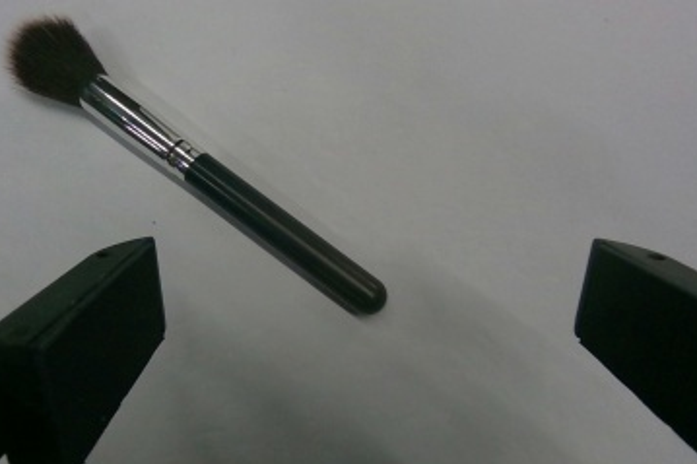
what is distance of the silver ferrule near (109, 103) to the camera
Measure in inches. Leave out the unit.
5.5
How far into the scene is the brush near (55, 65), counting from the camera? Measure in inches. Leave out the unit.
5.5
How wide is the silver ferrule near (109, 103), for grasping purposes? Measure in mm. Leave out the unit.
12
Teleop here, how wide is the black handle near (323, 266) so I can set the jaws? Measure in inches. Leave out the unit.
0.5
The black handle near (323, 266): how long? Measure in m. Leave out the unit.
0.075
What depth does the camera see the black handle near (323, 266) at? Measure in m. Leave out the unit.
0.130
